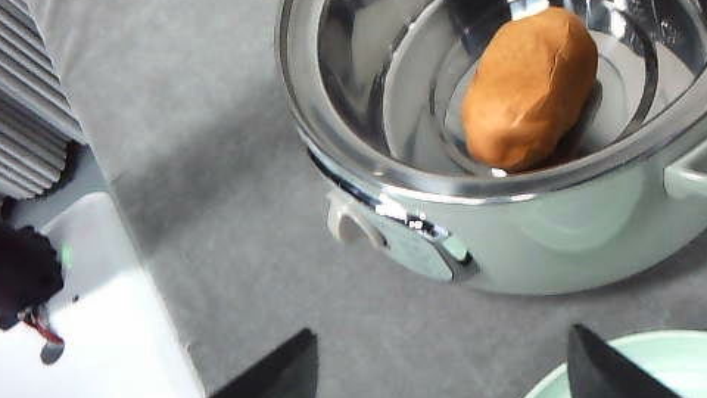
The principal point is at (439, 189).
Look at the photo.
(1) Find the potato in the camera frame (x right, y down, z forward) and report its coordinates in cm.
Solution: (4.4, -4.9, 32.4)
